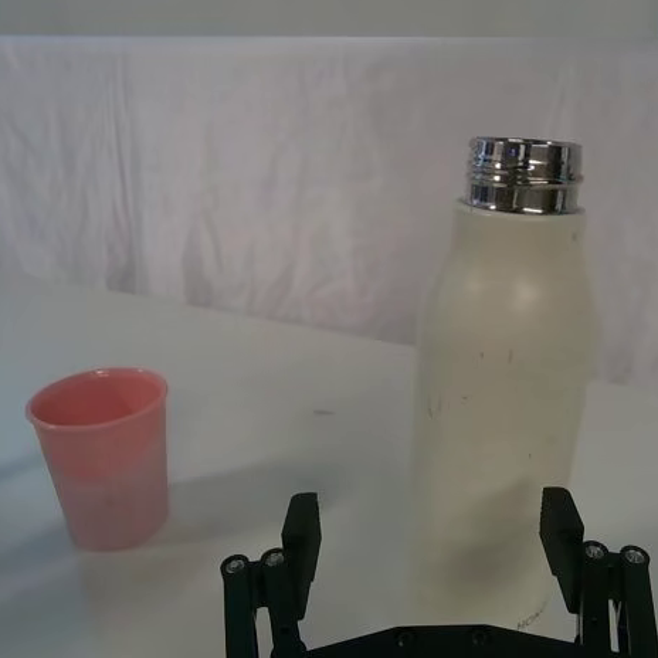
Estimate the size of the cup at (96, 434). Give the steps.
Physical size ≈ 9.9 cm
Endpoints: (96, 369), (98, 549)
Size in the image = √((98 − 96)² + (549 − 369)²) = 180 px
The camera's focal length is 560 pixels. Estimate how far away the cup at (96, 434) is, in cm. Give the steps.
Depth = focal length × physical size ÷ size in the image = 560 × 9.9 ÷ 180 = 30.8 cm
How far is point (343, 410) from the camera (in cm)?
46.2
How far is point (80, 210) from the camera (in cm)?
77.2
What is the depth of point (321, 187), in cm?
63.9
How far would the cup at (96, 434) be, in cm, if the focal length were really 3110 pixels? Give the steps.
Depth = focal length × physical size ÷ size in the image = 3110 × 9.9 ÷ 180 = 171.1 cm
